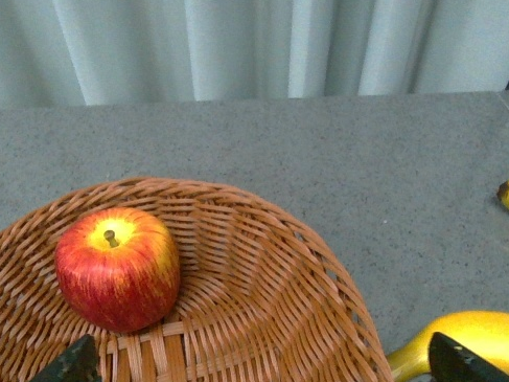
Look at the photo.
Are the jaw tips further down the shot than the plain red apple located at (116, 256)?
yes
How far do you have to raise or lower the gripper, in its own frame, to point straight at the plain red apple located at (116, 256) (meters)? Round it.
down by 0.04 m
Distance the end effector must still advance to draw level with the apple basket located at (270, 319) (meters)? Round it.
0.12 m
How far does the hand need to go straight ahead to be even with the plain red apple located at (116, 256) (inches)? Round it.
4 in
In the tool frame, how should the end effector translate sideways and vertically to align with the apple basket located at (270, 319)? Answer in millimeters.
right by 24 mm, down by 96 mm
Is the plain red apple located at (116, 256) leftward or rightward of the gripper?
left
